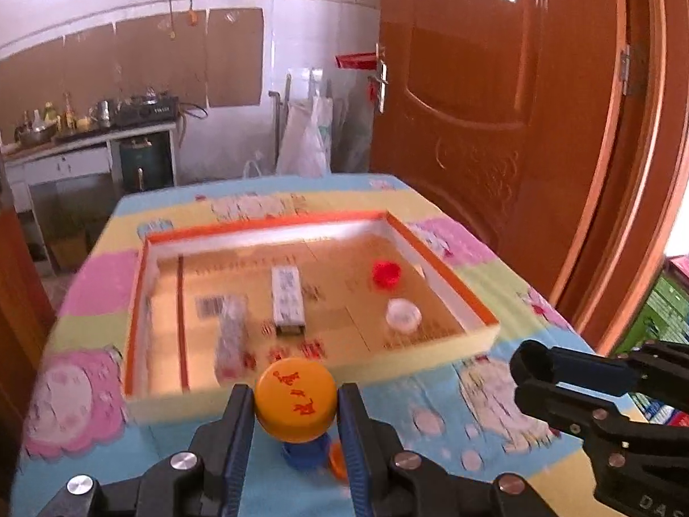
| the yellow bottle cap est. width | 2.7 centimeters |
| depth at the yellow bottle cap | 11.5 centimeters |
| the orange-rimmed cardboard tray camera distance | 36.3 centimeters |
